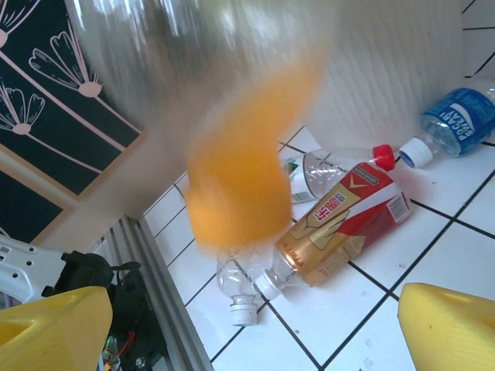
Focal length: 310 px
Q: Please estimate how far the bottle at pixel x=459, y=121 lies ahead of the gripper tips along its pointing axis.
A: about 9.4 in
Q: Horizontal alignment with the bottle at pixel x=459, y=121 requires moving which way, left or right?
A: right
